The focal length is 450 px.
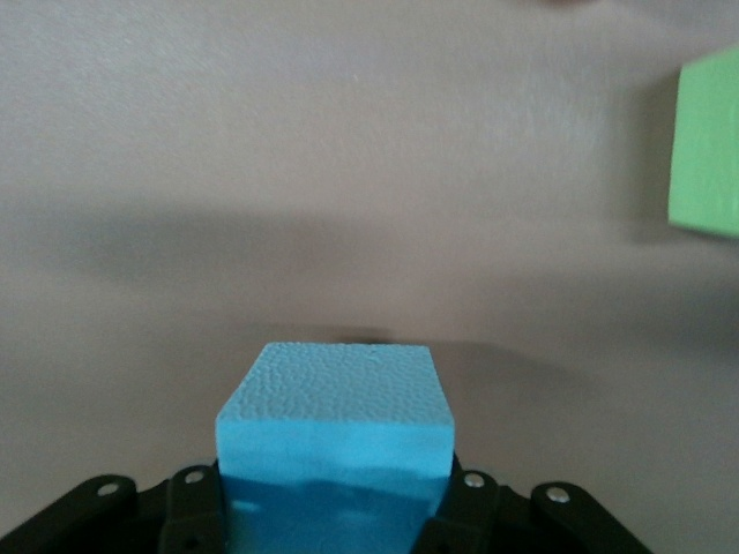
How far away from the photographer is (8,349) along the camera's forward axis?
0.696 ft

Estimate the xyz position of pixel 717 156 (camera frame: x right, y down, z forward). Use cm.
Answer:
(11.9, -4.3, 15.3)

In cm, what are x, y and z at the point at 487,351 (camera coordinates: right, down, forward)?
(5.1, 3.1, 20.0)

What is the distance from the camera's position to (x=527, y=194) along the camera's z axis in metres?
0.183

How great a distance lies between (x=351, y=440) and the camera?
11.1 centimetres

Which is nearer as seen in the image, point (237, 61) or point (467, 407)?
point (237, 61)

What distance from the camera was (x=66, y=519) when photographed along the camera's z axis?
0.312 feet

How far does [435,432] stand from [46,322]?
0.640 feet

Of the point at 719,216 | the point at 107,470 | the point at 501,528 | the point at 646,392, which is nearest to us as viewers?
the point at 501,528

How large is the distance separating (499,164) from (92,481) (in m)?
0.169

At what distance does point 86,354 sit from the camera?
21.1 cm

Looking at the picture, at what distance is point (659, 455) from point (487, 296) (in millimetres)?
115

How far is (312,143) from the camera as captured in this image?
183 mm

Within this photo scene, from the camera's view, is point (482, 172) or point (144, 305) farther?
point (144, 305)

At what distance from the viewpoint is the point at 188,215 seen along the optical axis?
19.2 centimetres

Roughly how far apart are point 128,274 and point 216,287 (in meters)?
0.040

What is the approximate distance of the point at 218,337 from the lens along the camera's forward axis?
0.205 meters

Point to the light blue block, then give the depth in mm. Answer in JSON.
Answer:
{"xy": [336, 421], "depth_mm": 110}
